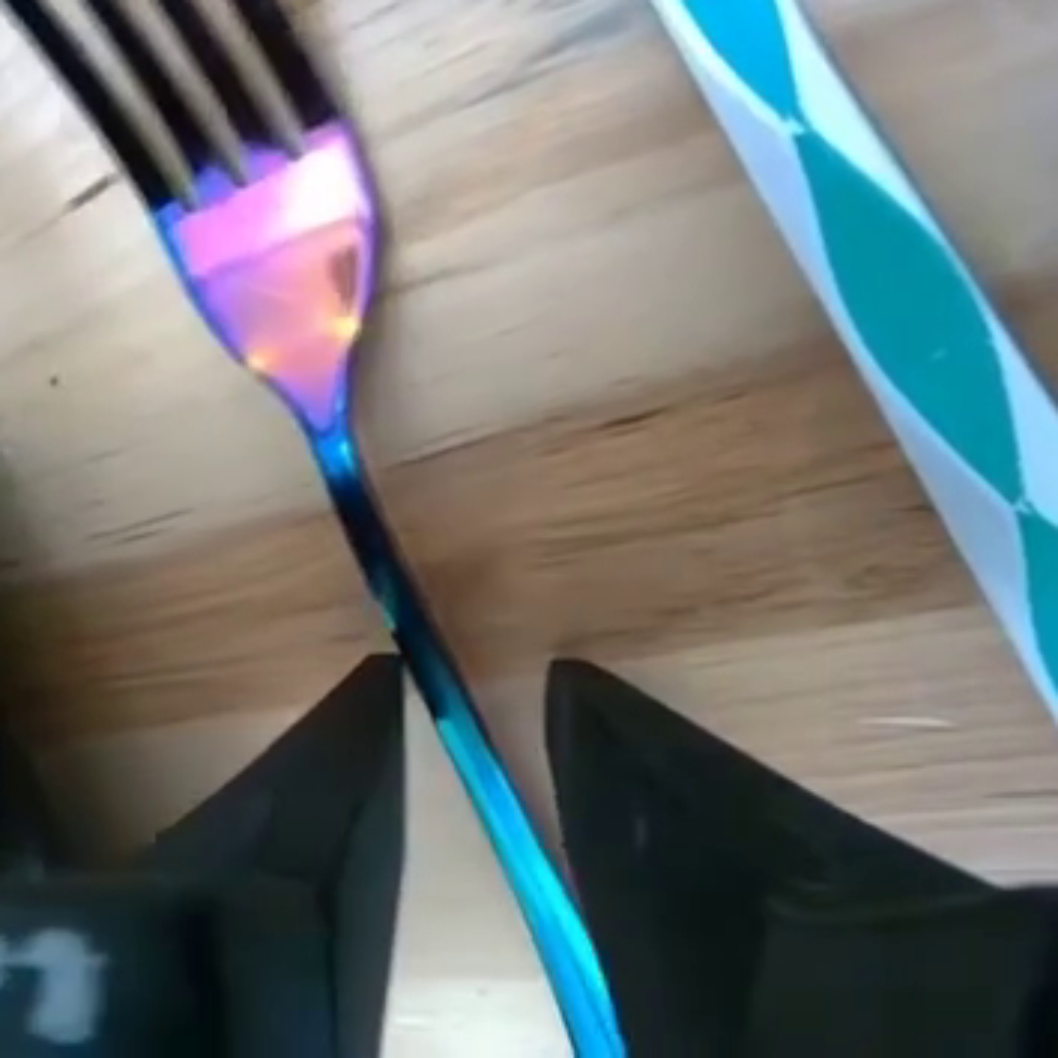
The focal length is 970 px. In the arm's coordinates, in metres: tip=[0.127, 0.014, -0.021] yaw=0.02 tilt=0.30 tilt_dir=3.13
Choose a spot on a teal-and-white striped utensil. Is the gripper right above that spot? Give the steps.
Teal-and-white striped utensil: pixel (963, 375)
Going straight down, the gripper lands at: (491, 698)
Gap right in the picture ≈ 0.041 m
Gap up in the picture ≈ 0.039 m
Picture right, in the arm's axes = (cos(yaw), sin(yaw)) = (cos(0.02), sin(0.02)) = (1.000, 0.020)
Picture up, in the arm's axes = (-sin(yaw), cos(yaw)) = (-0.020, 1.000)
Move = gap right × picture right + gap up × picture up = 0.041 × (1.000, 0.020) + 0.039 × (-0.020, 1.000) = (0.040, 0.040) m
New position = tip + move = (0.127, 0.014) + (0.040, 0.040) = (0.167, 0.054) m
Distance to move = √(0.040² + 0.040²) = 0.057 m
Lined up (within 0.02 m)? 0.057 ≥ 0.02, so no
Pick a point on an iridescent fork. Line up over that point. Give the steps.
Iridescent fork: pixel (291, 267)
Going straight down, the gripper lands at: (491, 698)
Gap right in the picture ≈ -0.020 m
Gap up in the picture ≈ 0.046 m
Picture right, in the arm's axes = (cos(yaw), sin(yaw)) = (cos(0.02), sin(0.02)) = (1.000, 0.020)
Picture up, in the arm's axes = (-sin(yaw), cos(yaw)) = (-0.020, 1.000)
Move = gap right × picture right + gap up × picture up = -0.020 × (1.000, 0.020) + 0.046 × (-0.020, 1.000) = (-0.021, 0.046) m
New position = tip + move = (0.127, 0.014) + (-0.021, 0.046) = (0.106, 0.060) m
Distance to move = √((-0.021)² + 0.046²) = 0.051 m
Lined up to begin with (within 0.02 m)? 0.051 ≥ 0.02, so no
